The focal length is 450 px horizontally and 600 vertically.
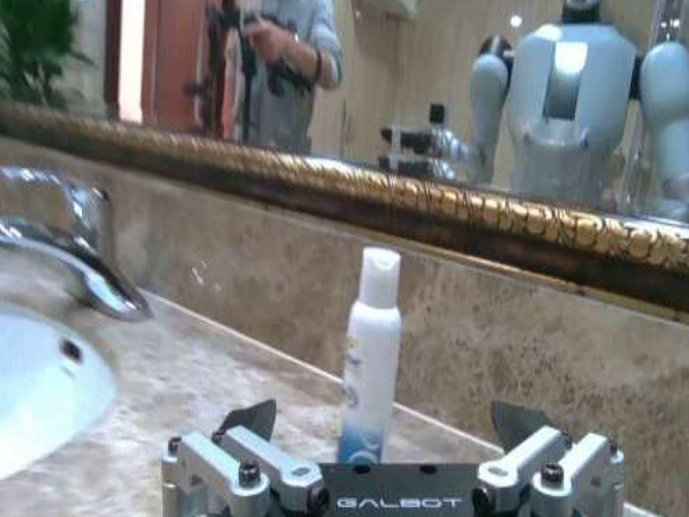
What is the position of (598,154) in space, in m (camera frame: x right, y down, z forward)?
(0.615, -0.189, 1.081)

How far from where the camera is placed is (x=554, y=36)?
1099mm

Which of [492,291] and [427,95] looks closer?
[492,291]

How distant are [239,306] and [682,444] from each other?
46.5 centimetres

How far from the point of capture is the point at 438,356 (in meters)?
0.448

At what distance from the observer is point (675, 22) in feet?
6.466

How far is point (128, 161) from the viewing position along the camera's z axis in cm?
67.1

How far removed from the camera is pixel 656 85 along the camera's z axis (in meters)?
1.002

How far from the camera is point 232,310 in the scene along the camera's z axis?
1.913ft

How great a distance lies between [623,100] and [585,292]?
0.860 m

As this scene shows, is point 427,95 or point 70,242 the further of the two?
point 427,95

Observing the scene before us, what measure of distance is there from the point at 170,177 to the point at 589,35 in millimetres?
985

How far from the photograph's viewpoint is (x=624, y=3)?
7.594ft

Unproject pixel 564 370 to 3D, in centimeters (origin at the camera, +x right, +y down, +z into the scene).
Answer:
(19.3, 7.3, 39.0)

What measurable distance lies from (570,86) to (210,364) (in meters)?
0.984

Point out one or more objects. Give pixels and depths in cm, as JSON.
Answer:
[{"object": "bottle", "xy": [368, 355], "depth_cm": 31.6}]

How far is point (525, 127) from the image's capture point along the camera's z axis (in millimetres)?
1120

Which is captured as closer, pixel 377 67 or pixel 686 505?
pixel 686 505
